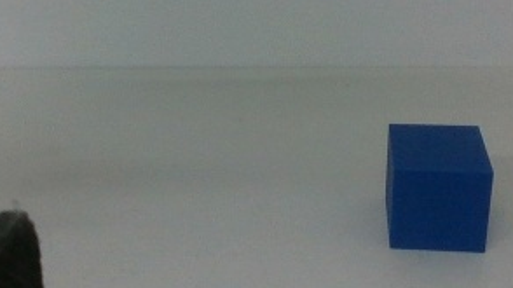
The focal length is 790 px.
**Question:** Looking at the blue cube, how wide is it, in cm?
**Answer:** 5.3 cm

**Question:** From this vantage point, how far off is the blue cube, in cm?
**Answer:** 41.3 cm

